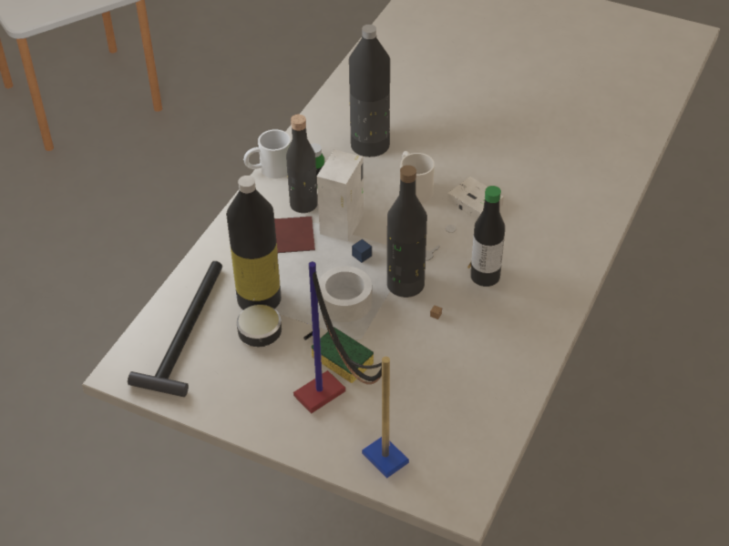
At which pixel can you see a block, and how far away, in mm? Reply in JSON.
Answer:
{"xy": [362, 250], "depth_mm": 2457}

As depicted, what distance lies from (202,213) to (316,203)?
1.166 m

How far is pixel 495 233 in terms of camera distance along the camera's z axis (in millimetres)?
2323

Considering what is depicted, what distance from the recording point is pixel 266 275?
7.575 feet

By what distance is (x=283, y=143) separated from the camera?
8.727 ft

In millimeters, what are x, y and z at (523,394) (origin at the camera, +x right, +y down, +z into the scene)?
(292, 224, 2238)

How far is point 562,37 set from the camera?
300.3cm

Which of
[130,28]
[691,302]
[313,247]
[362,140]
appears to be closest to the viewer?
[313,247]

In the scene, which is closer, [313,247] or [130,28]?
[313,247]

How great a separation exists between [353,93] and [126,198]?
134.8cm

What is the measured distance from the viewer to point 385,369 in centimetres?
195.1

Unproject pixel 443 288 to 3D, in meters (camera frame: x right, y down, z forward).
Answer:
(0.157, 0.032, 2.423)

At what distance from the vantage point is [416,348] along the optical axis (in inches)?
91.24

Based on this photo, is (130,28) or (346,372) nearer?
(346,372)

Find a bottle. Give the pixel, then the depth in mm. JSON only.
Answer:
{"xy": [369, 96], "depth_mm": 2577}

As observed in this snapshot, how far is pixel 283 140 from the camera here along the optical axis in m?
2.654

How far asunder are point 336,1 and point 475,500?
9.064ft

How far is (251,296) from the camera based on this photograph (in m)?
2.342

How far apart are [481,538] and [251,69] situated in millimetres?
2498
